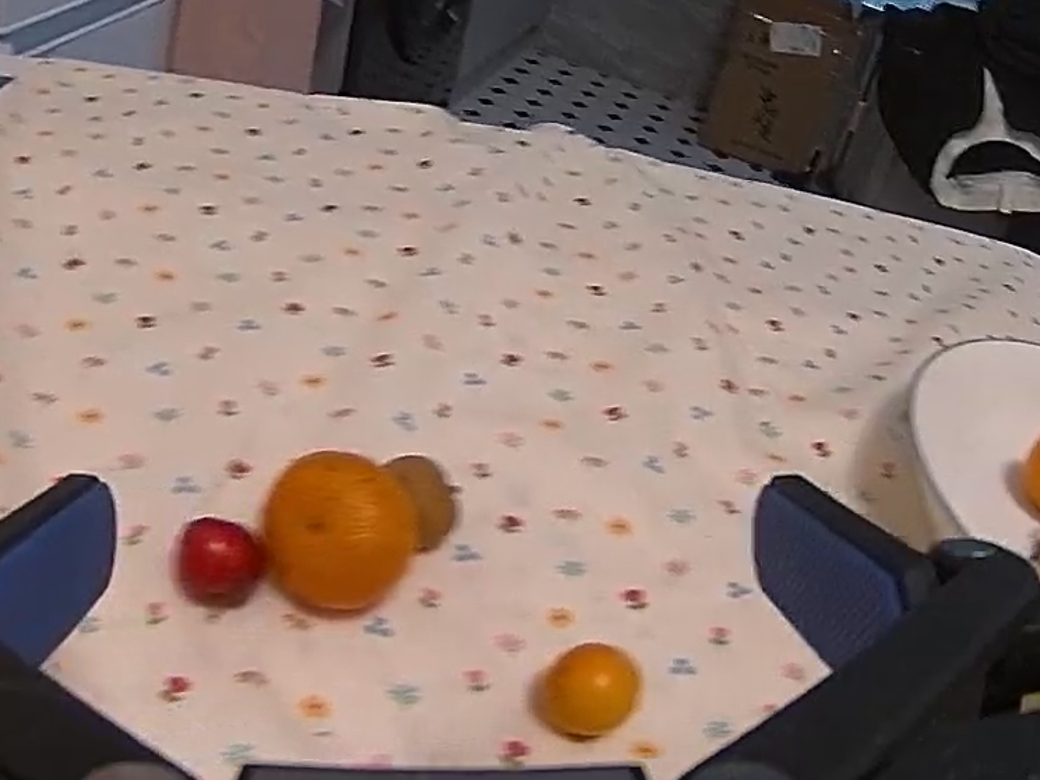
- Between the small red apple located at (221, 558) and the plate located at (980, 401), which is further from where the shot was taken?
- the plate
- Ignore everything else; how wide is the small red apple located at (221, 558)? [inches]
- 0.9 inches
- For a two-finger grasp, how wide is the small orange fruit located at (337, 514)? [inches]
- 1.6 inches
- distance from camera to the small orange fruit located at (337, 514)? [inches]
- 10.4 inches
